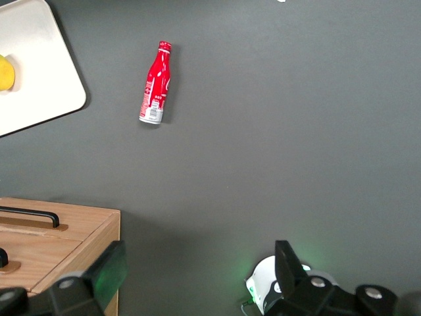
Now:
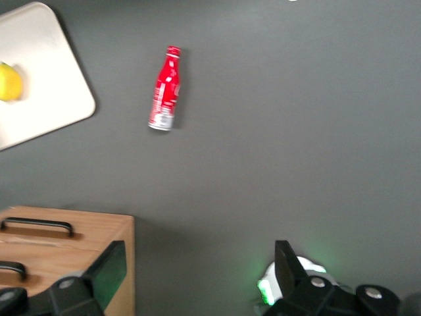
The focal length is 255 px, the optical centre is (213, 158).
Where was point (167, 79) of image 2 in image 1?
[158, 74]
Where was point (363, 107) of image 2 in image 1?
[350, 106]
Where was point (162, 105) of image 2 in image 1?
[153, 99]
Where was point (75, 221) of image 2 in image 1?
[61, 213]
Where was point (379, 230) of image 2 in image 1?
[367, 230]
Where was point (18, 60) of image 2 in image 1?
[11, 51]
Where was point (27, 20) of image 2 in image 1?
[22, 12]
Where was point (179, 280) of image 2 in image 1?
[166, 278]
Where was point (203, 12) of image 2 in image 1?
[195, 10]
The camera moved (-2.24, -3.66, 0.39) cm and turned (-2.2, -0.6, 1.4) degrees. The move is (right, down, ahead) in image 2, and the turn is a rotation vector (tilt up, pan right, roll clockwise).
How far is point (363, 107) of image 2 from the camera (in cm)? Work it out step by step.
In image 1: (350, 106)
Lens distortion: small
Corrected for the turn = (350, 106) rotated by (2.2, 0.6, -1.4) degrees = (353, 92)
Disparity in y = 92 - 107 = -15 px
Pixels from centre = 92 - 158 = -66 px
Depth = (focal length · move down - pixels from centre · move ahead) / disparity = (255 · (-3.66) - (-66) · 0.39) / (-15) = (-933.3 - (-25.74)) / (-15) = -907.56 / (-15) = 60.5 cm
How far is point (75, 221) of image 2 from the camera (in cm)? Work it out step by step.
In image 1: (61, 213)
Lens distortion: small
Corrected for the turn = (61, 213) rotated by (2.2, 0.6, -1.4) degrees = (67, 206)
Disparity in y = 206 - 221 = -15 px
Pixels from centre = 206 - 158 = 48 px
Depth = (focal length · move down - pixels from centre · move ahead) / disparity = (255 · (-3.66) - 48 · 0.39) / (-15) = (-933.3 - 18.72) / (-15) = -952.02 / (-15) = 63.5 cm
